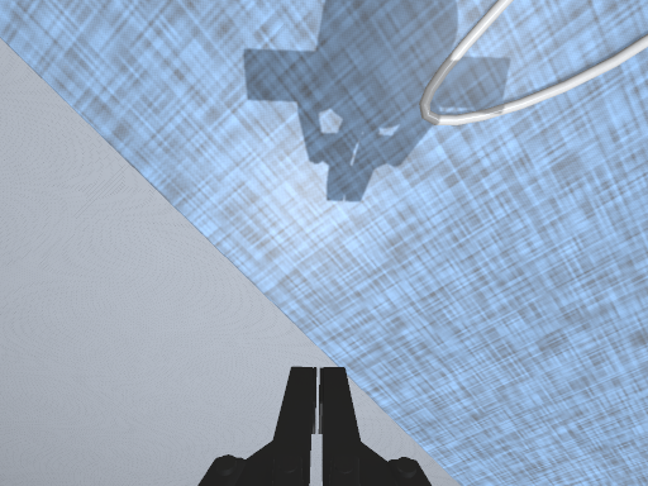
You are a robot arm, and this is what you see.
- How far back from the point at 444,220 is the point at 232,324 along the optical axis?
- My estimate is 0.830 m.
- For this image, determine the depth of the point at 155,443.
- Close to 1.320 m.
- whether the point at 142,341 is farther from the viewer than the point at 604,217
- yes
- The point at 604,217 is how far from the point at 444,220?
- Close to 0.099 m.
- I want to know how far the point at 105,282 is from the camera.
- It's 0.993 m away.
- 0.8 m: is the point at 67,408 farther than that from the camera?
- yes
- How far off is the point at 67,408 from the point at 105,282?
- Just about 0.621 m.
